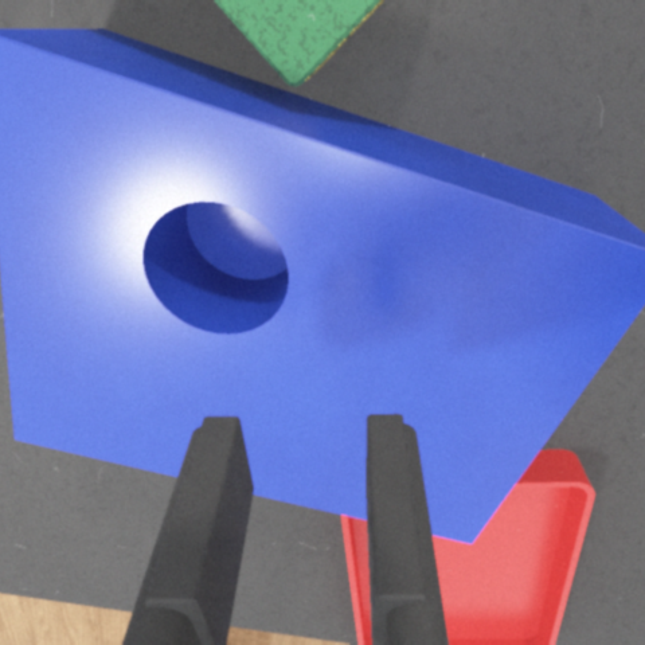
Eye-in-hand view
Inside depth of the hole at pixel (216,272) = 3.7 centimetres
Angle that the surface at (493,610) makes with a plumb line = 90 degrees
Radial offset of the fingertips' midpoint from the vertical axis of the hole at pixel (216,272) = 3.8 centimetres
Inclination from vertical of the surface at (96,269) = 90 degrees
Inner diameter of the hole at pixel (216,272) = 4.1 centimetres
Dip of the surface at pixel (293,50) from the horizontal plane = 0 degrees
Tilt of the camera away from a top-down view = 32 degrees
